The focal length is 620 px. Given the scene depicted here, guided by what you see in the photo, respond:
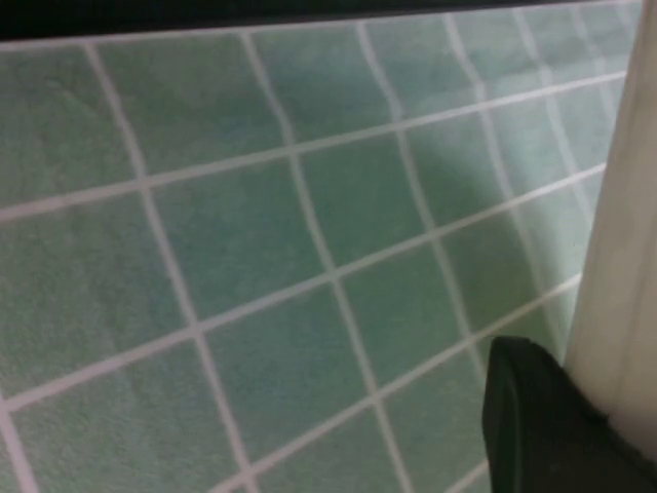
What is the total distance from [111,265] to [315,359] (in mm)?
53

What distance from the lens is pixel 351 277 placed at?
16.4 cm

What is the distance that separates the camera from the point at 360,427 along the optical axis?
156mm

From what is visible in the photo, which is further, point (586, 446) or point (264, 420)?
point (264, 420)

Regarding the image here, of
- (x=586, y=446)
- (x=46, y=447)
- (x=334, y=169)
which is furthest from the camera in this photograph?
(x=334, y=169)

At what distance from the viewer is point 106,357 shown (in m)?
0.129

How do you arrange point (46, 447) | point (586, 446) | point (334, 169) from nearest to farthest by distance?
point (586, 446) < point (46, 447) < point (334, 169)

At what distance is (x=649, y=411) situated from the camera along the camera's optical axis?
3.41 inches

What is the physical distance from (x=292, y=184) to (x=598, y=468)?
4.21 inches

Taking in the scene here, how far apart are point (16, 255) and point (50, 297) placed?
10 millimetres

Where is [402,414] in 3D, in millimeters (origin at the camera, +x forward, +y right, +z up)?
(164, 21, -42)

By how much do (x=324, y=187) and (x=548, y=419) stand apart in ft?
0.317

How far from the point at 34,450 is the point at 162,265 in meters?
0.044

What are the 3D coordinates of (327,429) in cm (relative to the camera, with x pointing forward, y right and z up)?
(15.2, 0.1, -4.3)

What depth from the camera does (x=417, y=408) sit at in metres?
0.167

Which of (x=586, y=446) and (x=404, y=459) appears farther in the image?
(x=404, y=459)

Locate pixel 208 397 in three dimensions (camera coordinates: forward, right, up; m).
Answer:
(0.138, -0.025, -0.032)

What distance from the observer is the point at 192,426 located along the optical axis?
5.31 inches

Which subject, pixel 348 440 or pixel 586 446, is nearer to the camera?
pixel 586 446

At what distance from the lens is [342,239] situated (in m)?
0.165

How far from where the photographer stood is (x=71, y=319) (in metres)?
0.127

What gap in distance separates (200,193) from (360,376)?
0.061 metres

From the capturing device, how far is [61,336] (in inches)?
4.93
